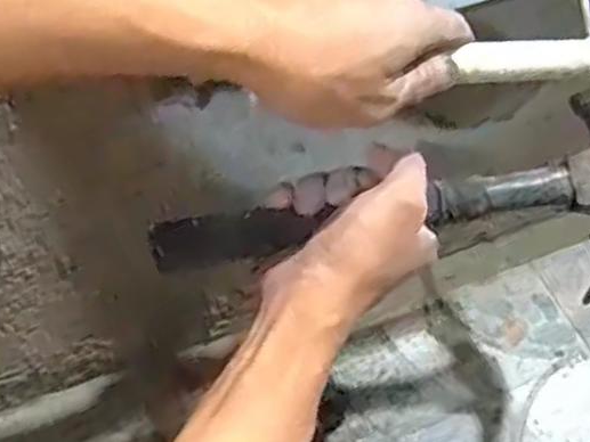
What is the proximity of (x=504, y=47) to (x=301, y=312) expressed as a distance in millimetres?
184

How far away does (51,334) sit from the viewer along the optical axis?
1.825ft

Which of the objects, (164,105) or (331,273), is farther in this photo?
(164,105)

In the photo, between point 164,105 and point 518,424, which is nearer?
point 164,105

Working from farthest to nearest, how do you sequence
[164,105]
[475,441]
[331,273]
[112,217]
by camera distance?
[475,441], [112,217], [164,105], [331,273]

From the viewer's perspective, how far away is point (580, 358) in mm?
595

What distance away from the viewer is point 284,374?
37.8 centimetres

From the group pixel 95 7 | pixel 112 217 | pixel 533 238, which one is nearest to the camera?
pixel 95 7

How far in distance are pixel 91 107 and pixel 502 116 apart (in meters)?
0.286

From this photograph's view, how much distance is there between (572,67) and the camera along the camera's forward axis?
44.1cm

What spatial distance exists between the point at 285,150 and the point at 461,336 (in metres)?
0.223

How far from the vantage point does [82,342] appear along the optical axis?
1.891 ft

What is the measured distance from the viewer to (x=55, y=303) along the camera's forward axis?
1.751ft

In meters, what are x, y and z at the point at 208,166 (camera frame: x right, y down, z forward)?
(-0.054, -0.034, 0.492)

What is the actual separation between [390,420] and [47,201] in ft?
0.958

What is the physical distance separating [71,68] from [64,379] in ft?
1.168

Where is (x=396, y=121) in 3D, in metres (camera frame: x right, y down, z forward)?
(0.070, -0.069, 0.535)

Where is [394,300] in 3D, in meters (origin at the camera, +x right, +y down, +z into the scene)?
(0.082, 0.066, 0.643)

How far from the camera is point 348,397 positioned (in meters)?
0.591

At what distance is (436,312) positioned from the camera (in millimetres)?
634

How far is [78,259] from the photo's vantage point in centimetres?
51.1

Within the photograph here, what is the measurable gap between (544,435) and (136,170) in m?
0.346

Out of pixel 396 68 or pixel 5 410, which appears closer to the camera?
pixel 396 68
